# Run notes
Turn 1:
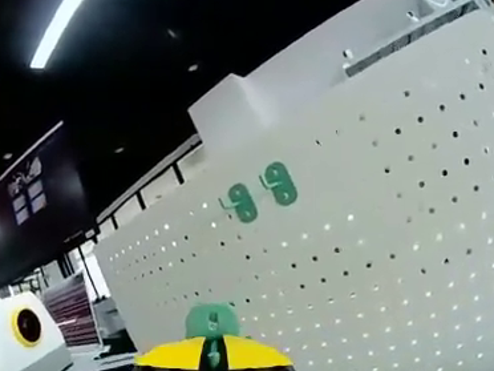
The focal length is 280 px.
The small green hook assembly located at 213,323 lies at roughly 0.12m from the camera.
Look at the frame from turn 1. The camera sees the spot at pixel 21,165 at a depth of 0.66m.
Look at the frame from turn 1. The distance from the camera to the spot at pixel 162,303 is 0.40m.
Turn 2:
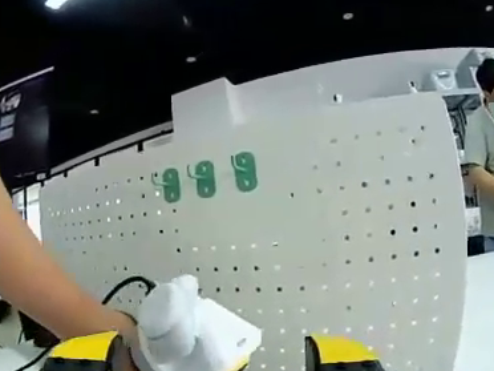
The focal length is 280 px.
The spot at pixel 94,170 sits 0.42m from the camera.
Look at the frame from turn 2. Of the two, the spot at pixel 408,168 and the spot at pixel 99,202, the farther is the spot at pixel 99,202.
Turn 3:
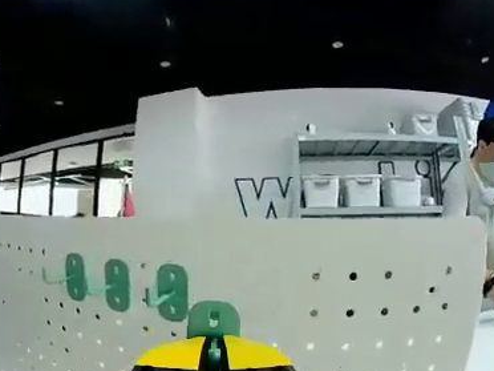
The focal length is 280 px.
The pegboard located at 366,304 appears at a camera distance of 0.17m.
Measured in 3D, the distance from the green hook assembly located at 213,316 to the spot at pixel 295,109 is 2.80m.
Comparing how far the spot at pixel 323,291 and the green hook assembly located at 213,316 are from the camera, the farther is the spot at pixel 323,291.
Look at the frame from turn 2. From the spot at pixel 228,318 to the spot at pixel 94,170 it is 0.36m.
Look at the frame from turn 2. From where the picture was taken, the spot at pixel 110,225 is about 0.39m away.
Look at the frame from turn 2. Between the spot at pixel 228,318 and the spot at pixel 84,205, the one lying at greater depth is the spot at pixel 84,205.
